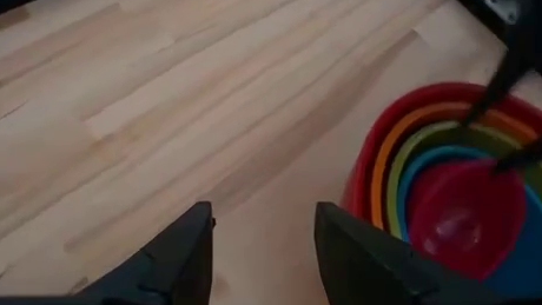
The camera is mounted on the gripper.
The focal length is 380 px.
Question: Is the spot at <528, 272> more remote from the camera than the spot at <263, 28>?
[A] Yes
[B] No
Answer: [B]

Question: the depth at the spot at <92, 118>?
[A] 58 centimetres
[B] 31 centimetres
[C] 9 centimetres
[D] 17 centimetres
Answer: [B]

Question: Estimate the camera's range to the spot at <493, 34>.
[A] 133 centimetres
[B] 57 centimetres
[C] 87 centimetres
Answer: [B]

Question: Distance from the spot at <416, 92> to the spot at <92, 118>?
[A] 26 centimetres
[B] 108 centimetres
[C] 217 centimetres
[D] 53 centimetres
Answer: [A]

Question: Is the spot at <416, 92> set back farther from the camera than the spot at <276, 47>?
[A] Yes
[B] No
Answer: [B]

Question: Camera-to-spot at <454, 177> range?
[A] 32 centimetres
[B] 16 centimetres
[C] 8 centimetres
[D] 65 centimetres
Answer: [A]

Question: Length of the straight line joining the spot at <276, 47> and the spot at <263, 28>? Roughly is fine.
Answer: 3 centimetres

